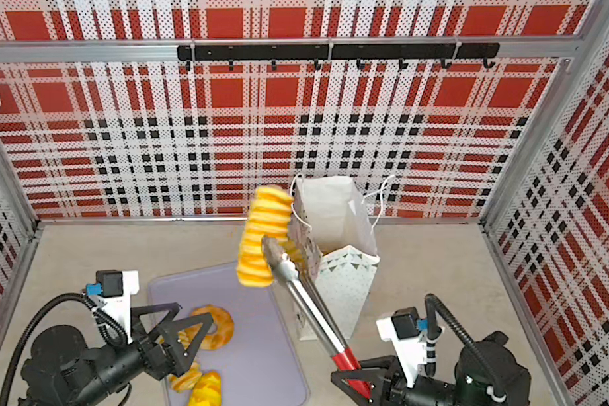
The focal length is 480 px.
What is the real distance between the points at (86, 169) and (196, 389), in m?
0.603
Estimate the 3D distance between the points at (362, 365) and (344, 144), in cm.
63.3
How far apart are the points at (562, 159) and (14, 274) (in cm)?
126.1
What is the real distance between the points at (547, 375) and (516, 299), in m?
0.207
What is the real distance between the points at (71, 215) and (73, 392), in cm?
82.8
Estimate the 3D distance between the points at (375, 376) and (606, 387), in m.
0.578
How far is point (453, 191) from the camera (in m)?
1.210
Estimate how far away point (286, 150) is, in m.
1.143
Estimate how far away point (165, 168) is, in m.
1.168
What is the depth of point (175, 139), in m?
1.098
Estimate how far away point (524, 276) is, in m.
1.139
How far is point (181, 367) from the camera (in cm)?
59.7
